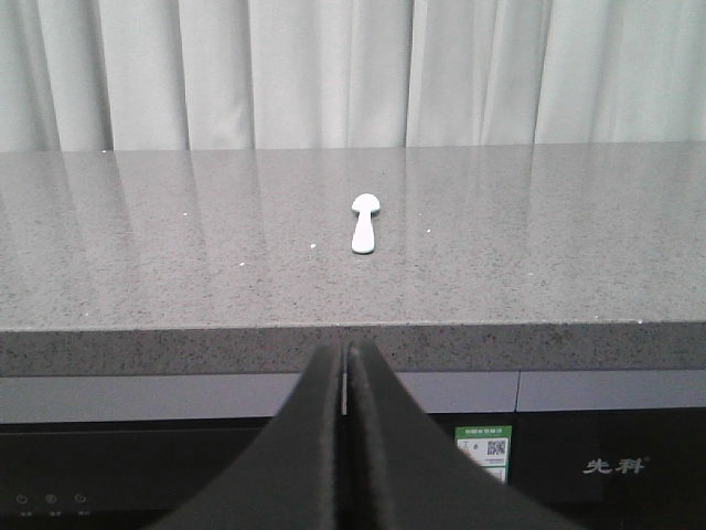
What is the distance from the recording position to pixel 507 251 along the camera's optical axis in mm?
521

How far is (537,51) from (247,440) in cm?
81.3

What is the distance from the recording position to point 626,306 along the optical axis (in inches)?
16.36

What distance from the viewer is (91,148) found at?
1022 mm

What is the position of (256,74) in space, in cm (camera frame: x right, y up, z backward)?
(-14.3, 29.1, -95.4)

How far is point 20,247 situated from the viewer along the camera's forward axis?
55.9 centimetres

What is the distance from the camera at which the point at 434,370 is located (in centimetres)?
42.0

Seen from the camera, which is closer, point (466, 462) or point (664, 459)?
point (466, 462)

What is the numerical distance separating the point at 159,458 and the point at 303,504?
439 mm

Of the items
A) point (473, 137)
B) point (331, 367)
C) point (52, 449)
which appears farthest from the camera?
point (473, 137)

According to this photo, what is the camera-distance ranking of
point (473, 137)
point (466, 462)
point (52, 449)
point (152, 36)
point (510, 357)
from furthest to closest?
point (473, 137) → point (152, 36) → point (52, 449) → point (510, 357) → point (466, 462)

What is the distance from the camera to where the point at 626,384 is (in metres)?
0.426

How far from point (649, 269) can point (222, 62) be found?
29.32 inches

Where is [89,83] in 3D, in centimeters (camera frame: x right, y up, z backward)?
(-44.4, 28.5, -99.1)

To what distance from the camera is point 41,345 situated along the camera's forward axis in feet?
1.334

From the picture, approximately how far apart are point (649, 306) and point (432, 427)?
15.52 inches

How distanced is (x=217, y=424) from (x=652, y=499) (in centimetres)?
37.3

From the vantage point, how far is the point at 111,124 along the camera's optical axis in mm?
998

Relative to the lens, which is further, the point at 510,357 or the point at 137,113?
the point at 137,113

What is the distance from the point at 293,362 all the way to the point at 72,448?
0.198 m

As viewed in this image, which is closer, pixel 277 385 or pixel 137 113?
pixel 277 385

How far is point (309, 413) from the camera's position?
3.47 inches

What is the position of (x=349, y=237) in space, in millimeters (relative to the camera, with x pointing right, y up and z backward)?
(10, 5, -563)
